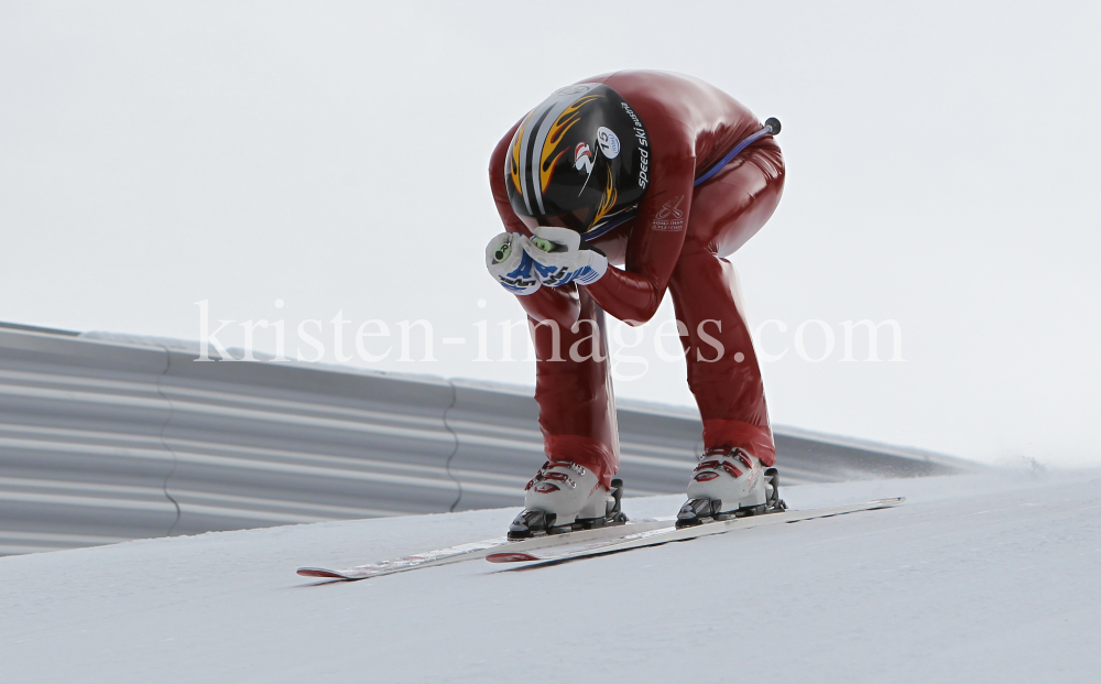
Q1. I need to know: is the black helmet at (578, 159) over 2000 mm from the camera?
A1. yes

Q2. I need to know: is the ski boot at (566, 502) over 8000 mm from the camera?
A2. no

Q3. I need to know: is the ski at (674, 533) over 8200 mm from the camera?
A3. no

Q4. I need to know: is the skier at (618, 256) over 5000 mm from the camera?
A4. no

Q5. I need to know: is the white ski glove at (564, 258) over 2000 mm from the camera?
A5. yes

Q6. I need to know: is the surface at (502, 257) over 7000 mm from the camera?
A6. no

